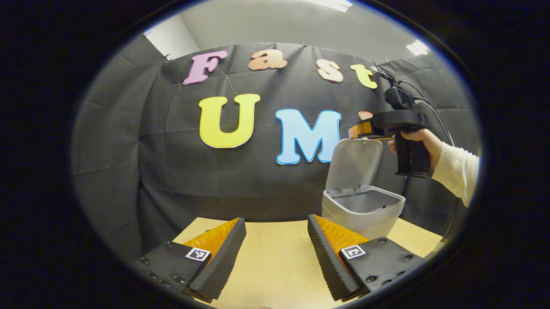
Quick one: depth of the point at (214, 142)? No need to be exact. 67cm
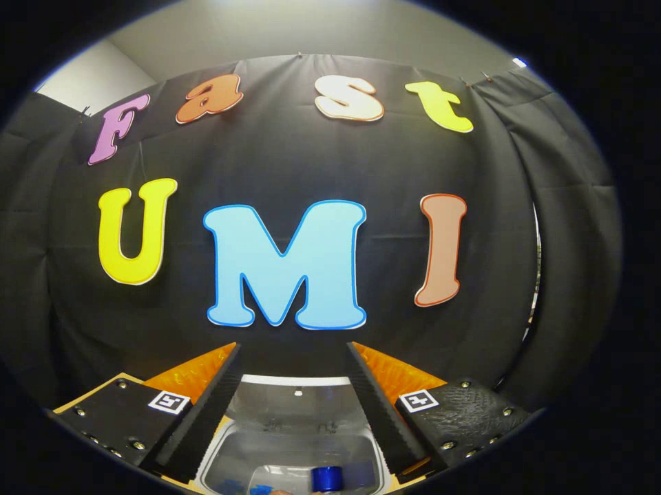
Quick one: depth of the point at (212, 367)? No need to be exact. 9cm
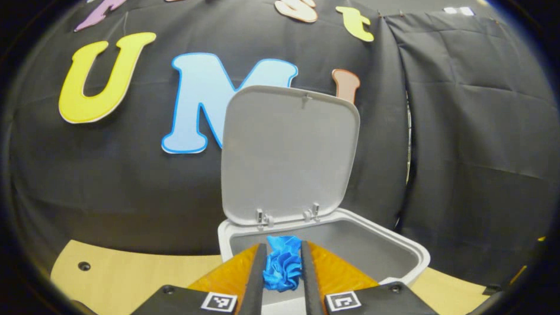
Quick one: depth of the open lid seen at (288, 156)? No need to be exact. 27cm
